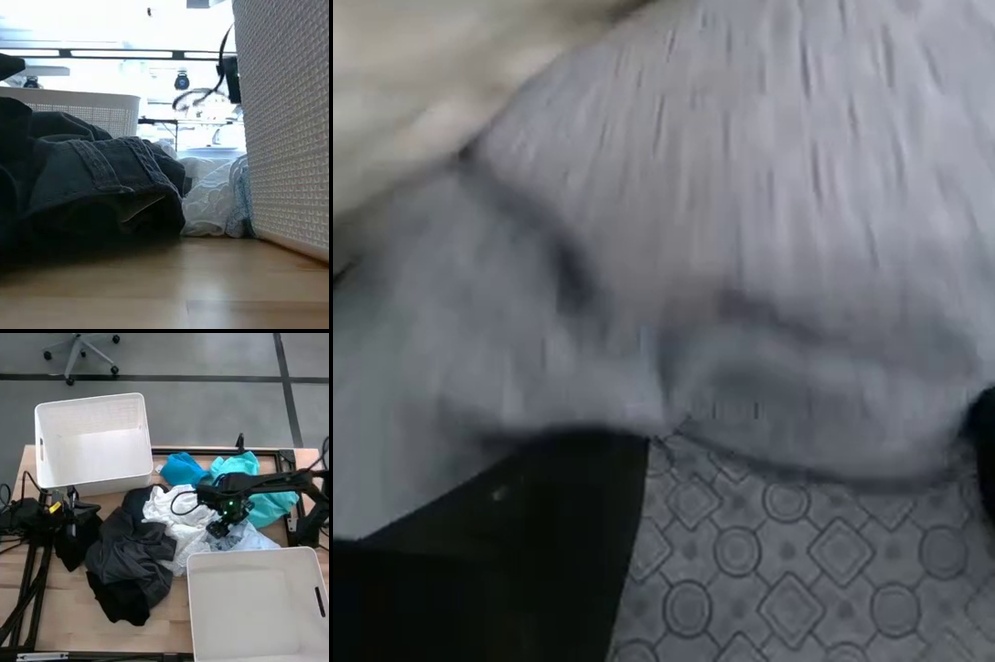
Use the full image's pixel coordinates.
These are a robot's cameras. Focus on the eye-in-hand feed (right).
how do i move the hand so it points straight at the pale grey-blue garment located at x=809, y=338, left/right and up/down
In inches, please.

Left: 0.1 inches, up: 0.7 inches.

